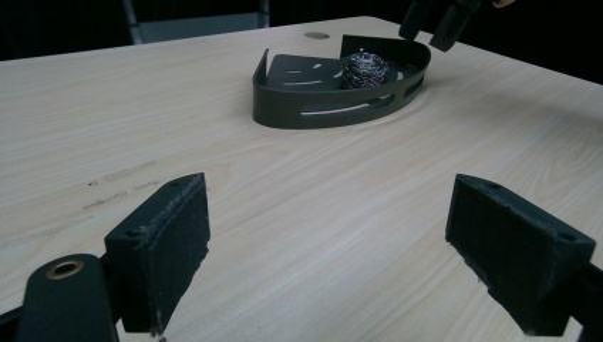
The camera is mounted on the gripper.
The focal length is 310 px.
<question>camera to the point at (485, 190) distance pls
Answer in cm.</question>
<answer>8.2 centimeters</answer>
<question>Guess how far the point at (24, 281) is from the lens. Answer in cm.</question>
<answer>17.4 centimeters</answer>
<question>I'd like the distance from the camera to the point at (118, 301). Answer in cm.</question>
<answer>6.5 centimeters</answer>
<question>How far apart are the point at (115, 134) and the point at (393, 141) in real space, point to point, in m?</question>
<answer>0.270 meters</answer>
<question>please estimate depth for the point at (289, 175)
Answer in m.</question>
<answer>0.261 meters</answer>
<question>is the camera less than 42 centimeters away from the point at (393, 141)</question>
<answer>Yes</answer>
